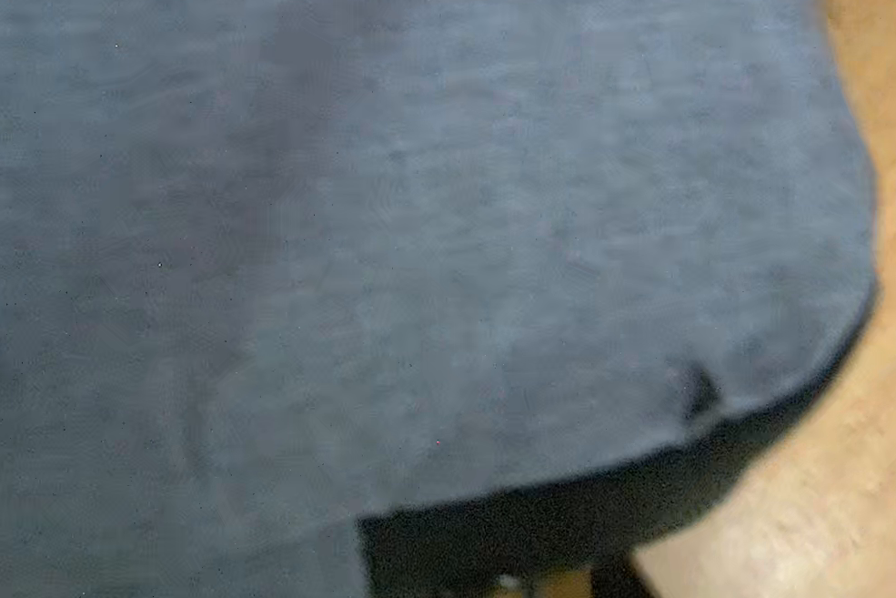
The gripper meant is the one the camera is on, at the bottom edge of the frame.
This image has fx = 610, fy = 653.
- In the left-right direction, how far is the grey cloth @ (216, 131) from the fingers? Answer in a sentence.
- With respect to the gripper tips, the lateral displacement of the grey cloth is 30 millimetres to the left.
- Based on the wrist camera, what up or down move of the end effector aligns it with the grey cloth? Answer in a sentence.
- The up/down move of the end effector in its own frame that lines it up with the grey cloth is 63 millimetres up.
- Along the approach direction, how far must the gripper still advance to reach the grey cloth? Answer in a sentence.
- Looking down the gripper's axis, the fingertips are behind the grey cloth by 12 millimetres.
